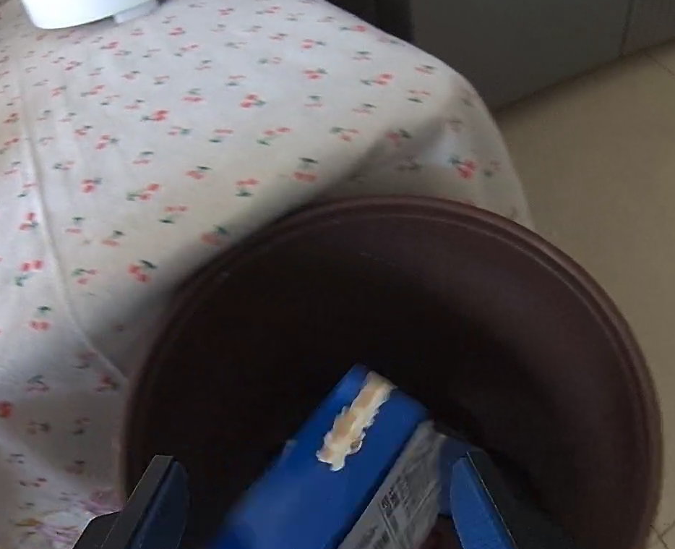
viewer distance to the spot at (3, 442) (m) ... 0.24
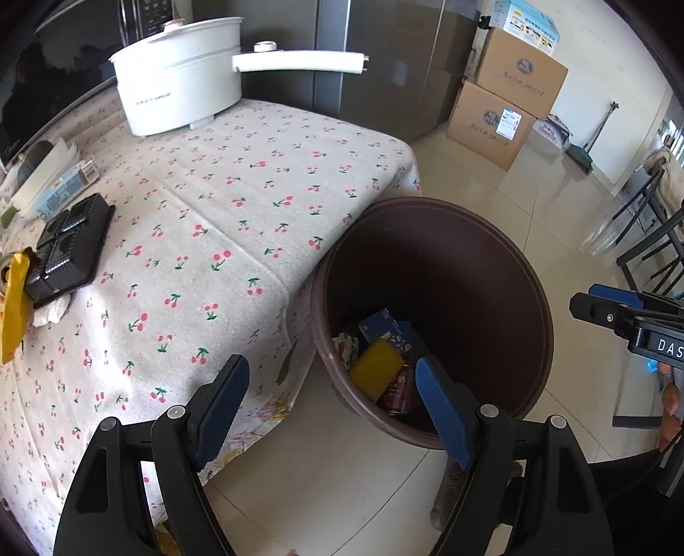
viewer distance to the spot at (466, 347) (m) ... 0.38
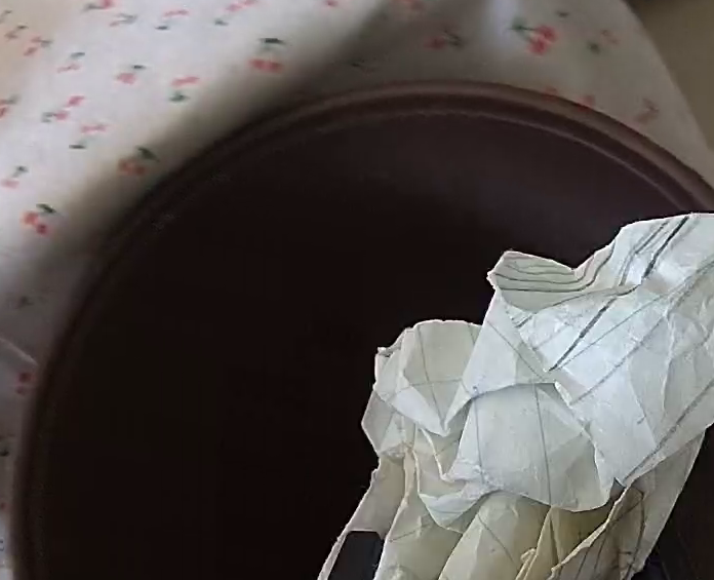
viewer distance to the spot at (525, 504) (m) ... 0.10
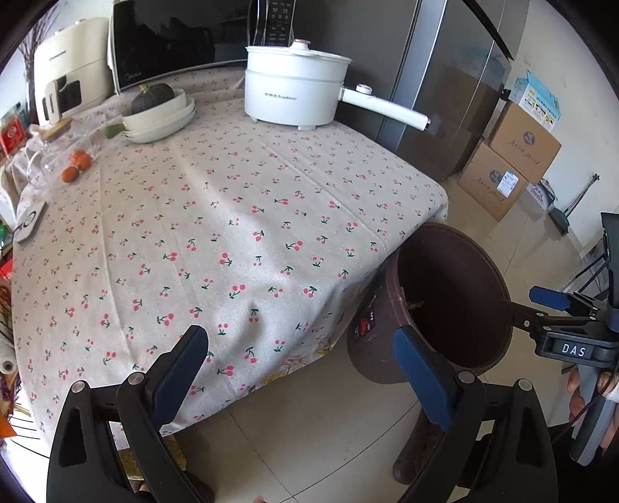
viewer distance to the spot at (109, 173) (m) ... 0.30
